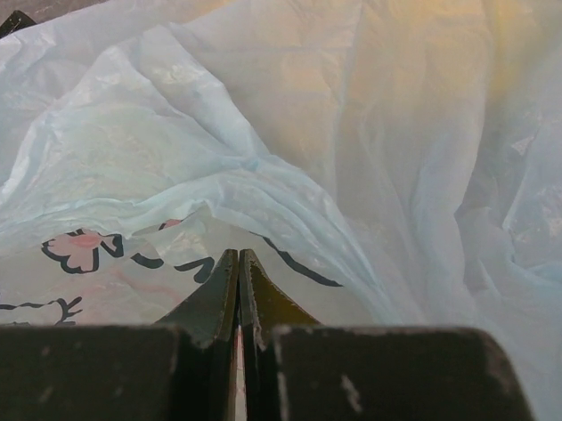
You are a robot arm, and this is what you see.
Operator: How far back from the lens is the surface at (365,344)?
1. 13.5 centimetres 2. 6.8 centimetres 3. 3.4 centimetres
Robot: 3
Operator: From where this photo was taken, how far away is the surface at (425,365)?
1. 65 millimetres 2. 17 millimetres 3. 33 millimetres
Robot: 3
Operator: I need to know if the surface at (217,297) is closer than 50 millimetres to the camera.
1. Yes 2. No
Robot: 2
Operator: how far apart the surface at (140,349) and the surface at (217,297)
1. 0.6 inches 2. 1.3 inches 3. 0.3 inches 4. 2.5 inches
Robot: 4
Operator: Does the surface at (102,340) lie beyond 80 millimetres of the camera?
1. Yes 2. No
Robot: 2
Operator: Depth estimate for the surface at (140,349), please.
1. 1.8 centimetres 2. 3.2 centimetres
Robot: 2
